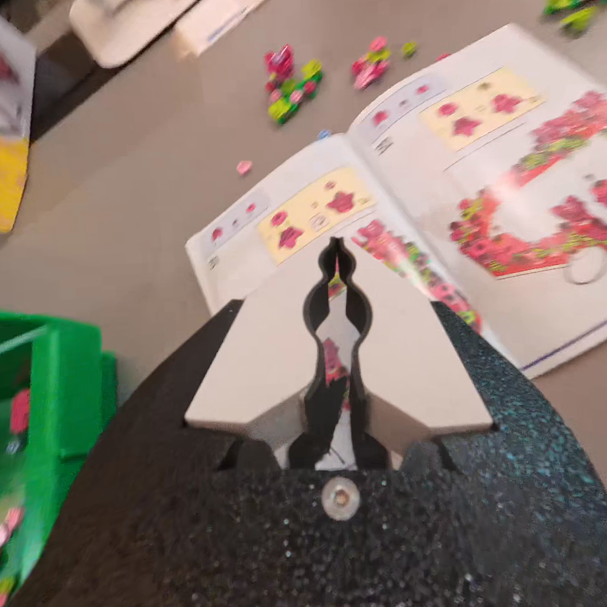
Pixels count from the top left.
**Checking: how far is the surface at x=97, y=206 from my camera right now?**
Looks like 26.9 cm.

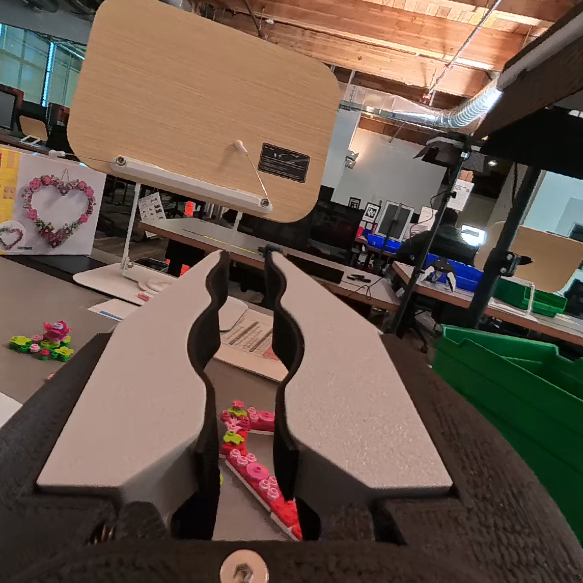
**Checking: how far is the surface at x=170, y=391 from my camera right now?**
Looks like 7.8 cm.

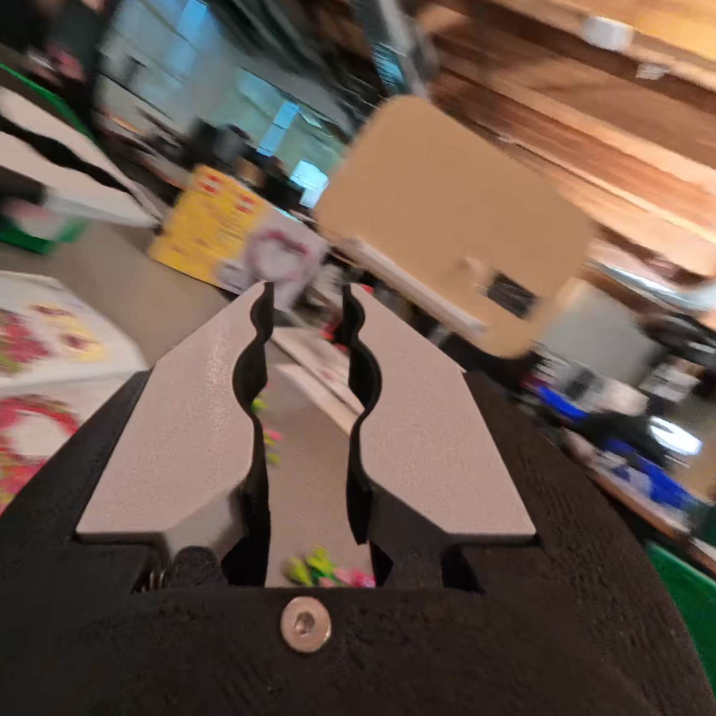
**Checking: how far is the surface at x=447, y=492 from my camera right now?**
Looks like 7.3 cm.

